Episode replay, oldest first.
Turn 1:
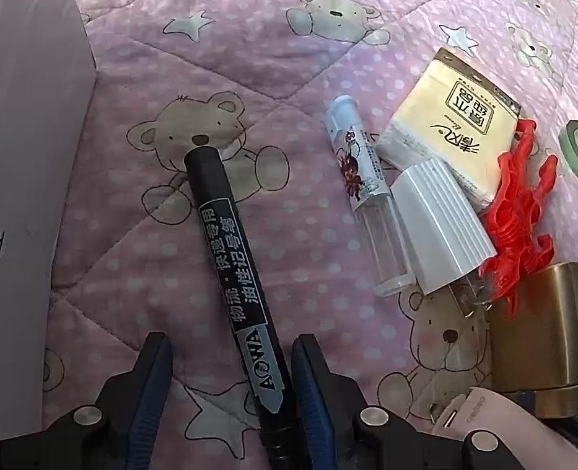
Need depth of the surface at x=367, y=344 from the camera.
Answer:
5.2in
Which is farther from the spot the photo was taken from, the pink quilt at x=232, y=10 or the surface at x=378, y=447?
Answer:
The pink quilt at x=232, y=10
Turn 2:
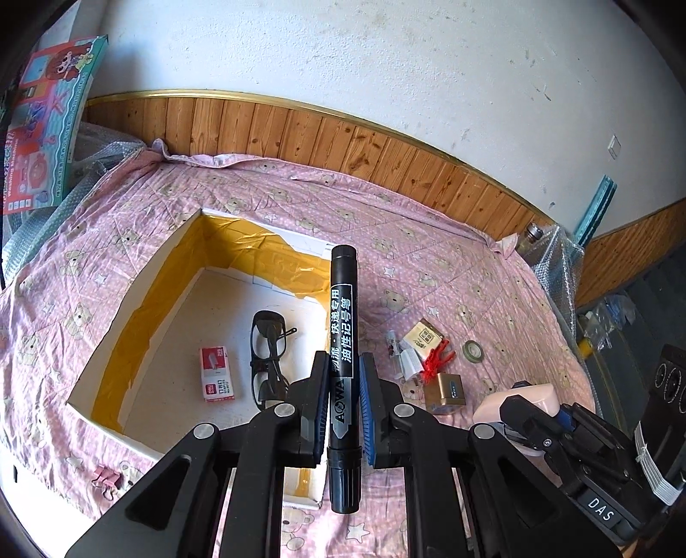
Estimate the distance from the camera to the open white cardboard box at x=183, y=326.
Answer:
12.7in
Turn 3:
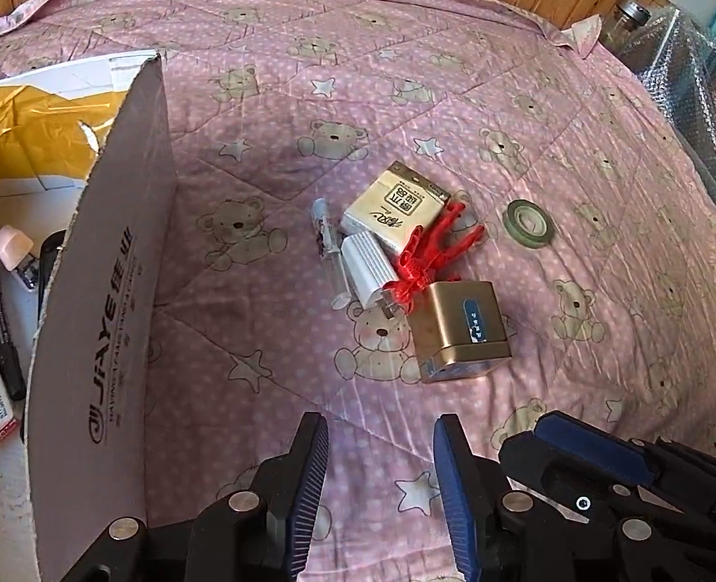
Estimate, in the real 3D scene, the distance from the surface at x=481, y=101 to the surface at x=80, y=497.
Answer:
19.8in
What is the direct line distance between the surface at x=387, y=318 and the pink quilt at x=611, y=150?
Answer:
17.6in
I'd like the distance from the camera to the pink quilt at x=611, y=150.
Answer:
18.5in
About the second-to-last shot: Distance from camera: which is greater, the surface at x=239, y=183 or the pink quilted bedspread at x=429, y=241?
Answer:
The pink quilted bedspread at x=429, y=241
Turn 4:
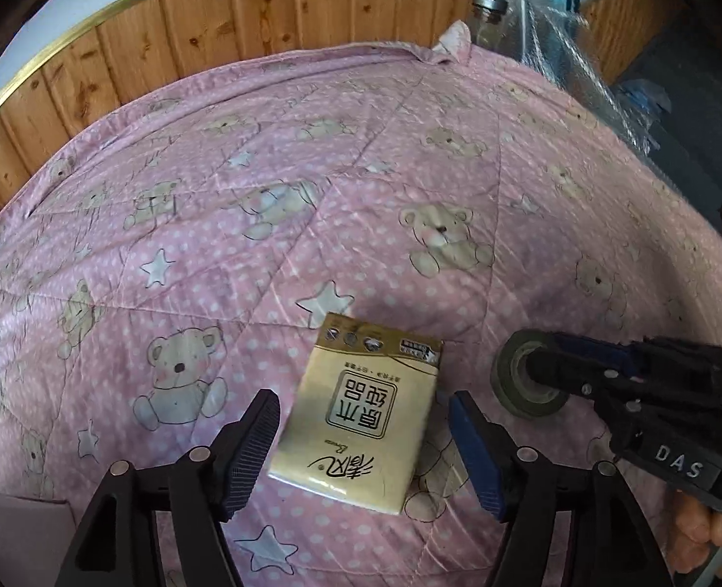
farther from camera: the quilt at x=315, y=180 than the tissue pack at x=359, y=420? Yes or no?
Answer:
Yes
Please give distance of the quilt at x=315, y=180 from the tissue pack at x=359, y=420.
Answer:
6.9in
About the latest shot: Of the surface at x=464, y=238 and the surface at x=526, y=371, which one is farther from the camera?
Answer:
The surface at x=464, y=238
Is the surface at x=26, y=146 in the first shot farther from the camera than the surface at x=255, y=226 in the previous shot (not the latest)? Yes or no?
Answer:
No
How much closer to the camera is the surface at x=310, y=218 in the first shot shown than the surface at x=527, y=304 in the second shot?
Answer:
21.2in
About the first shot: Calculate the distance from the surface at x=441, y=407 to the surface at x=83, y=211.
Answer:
6.2in
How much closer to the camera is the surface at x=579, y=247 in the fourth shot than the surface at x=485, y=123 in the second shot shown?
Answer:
15.3in
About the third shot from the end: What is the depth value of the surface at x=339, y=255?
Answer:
5.4in
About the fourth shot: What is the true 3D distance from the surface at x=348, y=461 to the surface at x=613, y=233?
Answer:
11.3in
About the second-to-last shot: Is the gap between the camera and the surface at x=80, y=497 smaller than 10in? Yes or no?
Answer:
Yes
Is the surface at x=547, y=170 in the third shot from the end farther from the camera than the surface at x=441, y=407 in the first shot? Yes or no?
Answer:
Yes
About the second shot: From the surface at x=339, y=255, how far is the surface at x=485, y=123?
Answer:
30.3in
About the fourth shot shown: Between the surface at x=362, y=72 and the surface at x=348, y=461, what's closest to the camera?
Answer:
The surface at x=348, y=461
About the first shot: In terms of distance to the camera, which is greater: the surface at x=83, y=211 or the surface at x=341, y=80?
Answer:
The surface at x=341, y=80
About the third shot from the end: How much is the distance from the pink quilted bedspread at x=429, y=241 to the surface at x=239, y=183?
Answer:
21.2in
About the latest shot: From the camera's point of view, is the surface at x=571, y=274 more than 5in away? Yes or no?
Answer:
Yes
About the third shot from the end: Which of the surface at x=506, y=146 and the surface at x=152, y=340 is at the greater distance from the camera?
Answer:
The surface at x=506, y=146
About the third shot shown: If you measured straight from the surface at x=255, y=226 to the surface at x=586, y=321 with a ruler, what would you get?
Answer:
11.1in
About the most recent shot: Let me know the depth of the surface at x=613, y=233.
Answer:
7.9in
